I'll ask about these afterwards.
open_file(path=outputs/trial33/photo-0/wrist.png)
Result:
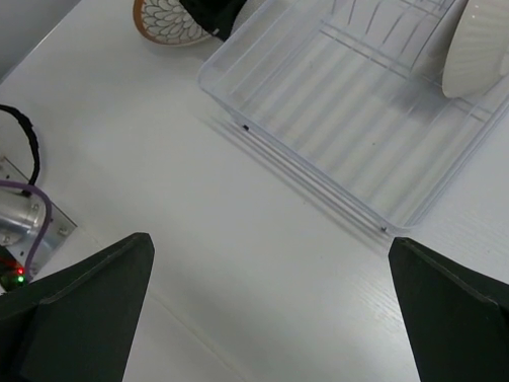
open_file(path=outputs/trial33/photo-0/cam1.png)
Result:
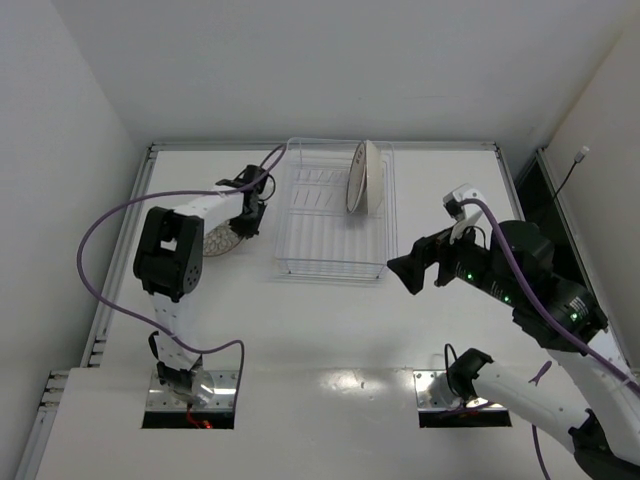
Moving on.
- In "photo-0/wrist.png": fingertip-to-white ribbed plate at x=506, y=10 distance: 13.6 inches.
